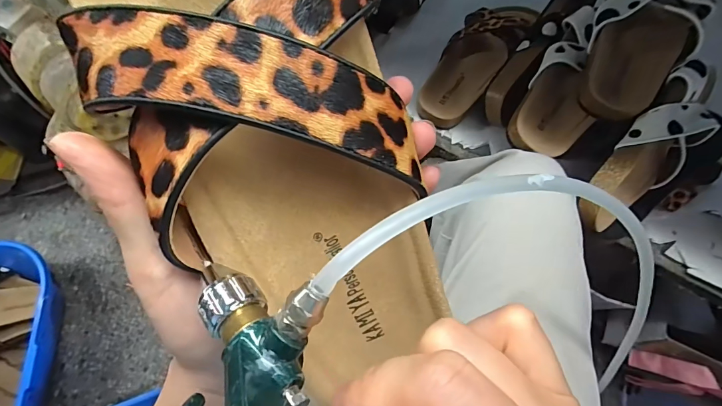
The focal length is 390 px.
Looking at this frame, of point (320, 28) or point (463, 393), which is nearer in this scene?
point (463, 393)

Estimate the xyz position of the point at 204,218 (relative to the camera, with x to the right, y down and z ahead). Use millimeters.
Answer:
(-58, 6, 143)

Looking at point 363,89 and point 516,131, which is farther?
point 516,131

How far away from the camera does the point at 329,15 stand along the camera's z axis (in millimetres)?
127

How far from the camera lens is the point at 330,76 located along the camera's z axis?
123 mm

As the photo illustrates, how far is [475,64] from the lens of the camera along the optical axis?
1.753 ft

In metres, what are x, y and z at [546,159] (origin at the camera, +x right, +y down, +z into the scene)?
(0.192, -0.045, 0.401)

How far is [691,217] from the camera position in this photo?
0.471 meters

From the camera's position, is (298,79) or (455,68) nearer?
(298,79)

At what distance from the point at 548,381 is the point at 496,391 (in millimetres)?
28

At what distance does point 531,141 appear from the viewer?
0.420 meters

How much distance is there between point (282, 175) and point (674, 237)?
52.0 cm

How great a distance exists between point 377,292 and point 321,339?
0.032m

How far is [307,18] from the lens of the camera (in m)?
0.125

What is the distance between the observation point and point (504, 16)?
1.707 ft

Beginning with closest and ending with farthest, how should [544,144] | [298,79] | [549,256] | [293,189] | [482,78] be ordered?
[298,79], [293,189], [549,256], [544,144], [482,78]

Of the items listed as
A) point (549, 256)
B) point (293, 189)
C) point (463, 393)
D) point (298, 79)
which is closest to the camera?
point (463, 393)

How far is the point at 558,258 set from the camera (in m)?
0.330

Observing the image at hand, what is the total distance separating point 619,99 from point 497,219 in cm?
20.0

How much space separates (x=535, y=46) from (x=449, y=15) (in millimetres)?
167

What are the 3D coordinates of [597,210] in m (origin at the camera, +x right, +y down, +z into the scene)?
(0.241, 0.007, 0.396)

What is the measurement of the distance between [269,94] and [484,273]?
0.303m

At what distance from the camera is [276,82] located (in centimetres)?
11.6
